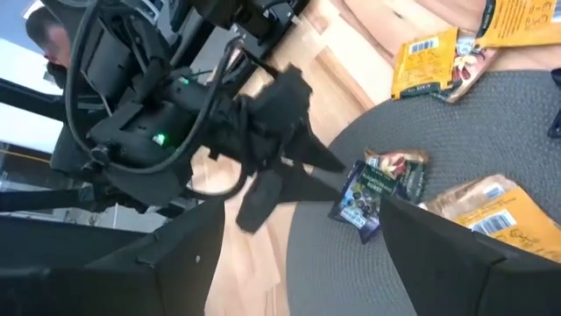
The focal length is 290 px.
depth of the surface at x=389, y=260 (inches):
11
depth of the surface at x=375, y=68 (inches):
14
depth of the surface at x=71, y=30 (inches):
10
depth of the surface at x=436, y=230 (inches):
3
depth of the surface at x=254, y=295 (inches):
16
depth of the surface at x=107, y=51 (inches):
9
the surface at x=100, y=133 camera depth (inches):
8
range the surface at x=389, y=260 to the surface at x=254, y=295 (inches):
9
